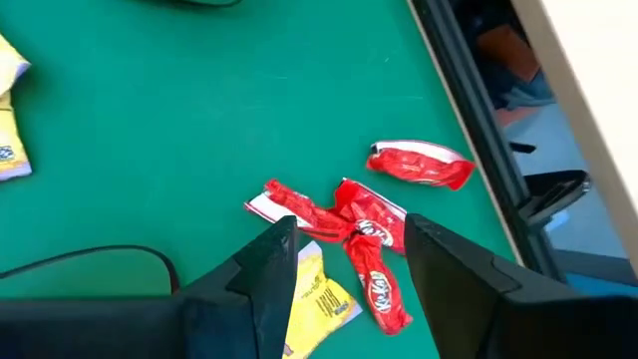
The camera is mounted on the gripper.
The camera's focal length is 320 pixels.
(1) Of the red candy packet at (422, 163) or the yellow packet at (326, 308), which would a left-moving sweep hit last?
a. the yellow packet
b. the red candy packet
Solution: a
(2) When the gripper slides sideways to push the red candy packet at (422, 163), which side of the gripper trails, right or left, from the camera's view?
a. right
b. left
Solution: b
